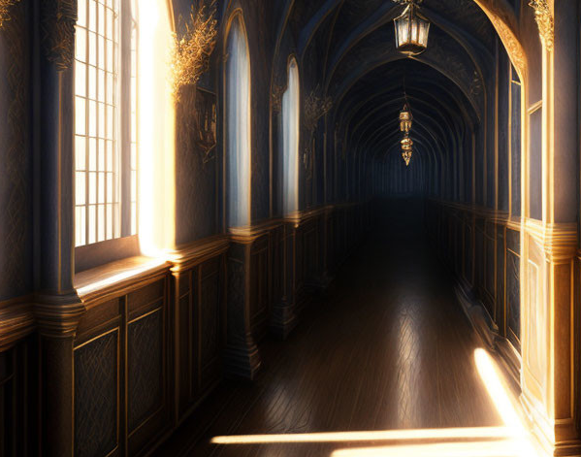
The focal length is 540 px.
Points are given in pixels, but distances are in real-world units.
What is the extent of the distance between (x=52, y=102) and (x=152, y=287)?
199 cm

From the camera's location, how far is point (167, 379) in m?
5.07

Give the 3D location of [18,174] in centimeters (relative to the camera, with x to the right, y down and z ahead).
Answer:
(-153, -31, 315)

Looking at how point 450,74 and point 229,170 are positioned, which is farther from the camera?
point 450,74

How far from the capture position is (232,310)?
22.5 feet

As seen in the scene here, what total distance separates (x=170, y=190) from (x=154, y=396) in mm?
1822

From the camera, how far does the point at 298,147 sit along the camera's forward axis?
33.2ft

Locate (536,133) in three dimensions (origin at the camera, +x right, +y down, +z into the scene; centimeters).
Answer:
(239, -92, 509)

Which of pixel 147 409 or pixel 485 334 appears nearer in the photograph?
pixel 147 409

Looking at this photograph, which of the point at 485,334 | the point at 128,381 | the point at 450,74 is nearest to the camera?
the point at 128,381

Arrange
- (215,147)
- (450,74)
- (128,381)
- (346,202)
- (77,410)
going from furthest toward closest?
(346,202)
(450,74)
(215,147)
(128,381)
(77,410)

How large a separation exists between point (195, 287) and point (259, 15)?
4.08m

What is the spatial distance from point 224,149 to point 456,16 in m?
5.50

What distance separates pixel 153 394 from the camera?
4834 mm

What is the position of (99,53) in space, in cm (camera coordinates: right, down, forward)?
(-154, -141, 440)

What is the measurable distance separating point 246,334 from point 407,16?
14.3 ft

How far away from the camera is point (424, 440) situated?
4.94 meters

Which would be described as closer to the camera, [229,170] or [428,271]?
[229,170]

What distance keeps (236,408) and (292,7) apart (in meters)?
6.10

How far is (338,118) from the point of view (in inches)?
638

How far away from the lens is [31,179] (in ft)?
10.6

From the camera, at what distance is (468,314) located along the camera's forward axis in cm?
971

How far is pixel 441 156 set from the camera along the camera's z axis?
2341cm
